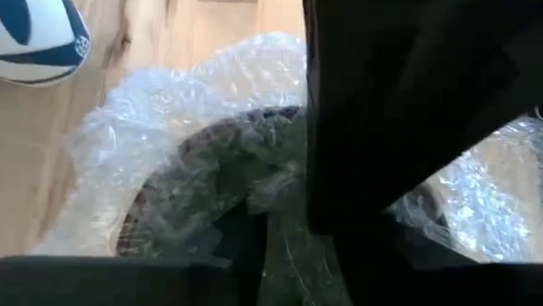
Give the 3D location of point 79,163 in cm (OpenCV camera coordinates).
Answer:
(-12.9, 0.7, 19.6)

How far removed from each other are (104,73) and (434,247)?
9.15 inches

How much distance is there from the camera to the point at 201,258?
60 millimetres

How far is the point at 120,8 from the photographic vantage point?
228 mm

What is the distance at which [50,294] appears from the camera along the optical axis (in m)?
0.04

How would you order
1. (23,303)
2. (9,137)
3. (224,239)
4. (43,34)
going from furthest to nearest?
(9,137), (43,34), (224,239), (23,303)

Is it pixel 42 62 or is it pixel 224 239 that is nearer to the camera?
pixel 224 239

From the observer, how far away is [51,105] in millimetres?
209

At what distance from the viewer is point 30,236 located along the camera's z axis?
187 millimetres

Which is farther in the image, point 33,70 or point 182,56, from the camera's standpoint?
point 182,56

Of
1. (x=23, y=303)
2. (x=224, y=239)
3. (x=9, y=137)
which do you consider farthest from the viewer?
(x=9, y=137)

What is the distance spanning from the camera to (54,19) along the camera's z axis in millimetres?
168

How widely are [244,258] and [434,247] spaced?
0.04 m

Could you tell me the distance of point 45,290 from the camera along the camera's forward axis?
0.04m

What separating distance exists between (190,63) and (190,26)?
32 millimetres

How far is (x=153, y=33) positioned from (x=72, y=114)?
0.08m

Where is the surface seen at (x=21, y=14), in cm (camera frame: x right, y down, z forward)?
(-12.8, -7.1, 14.9)

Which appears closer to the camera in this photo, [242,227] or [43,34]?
[242,227]

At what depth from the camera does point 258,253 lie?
88 mm

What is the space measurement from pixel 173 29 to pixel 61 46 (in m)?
0.08

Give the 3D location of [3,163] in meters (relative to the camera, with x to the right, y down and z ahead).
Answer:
(-0.184, 0.008, 0.199)

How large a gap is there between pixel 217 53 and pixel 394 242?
189 millimetres

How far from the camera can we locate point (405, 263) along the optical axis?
0.06 metres
